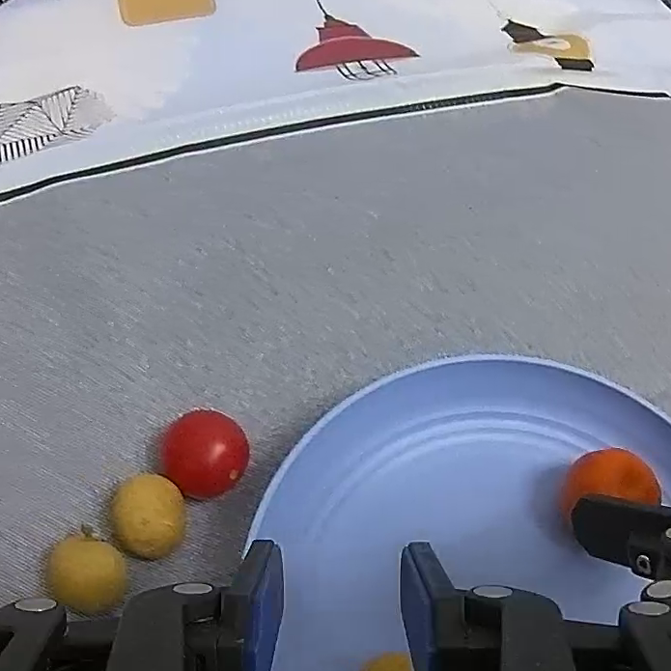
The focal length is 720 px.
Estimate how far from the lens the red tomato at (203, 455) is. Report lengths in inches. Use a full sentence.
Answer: The camera sees the red tomato at (203, 455) at a depth of 9.4 in.
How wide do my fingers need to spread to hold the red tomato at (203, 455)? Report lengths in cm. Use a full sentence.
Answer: To grasp the red tomato at (203, 455), the gripper must open about 3.0 cm.
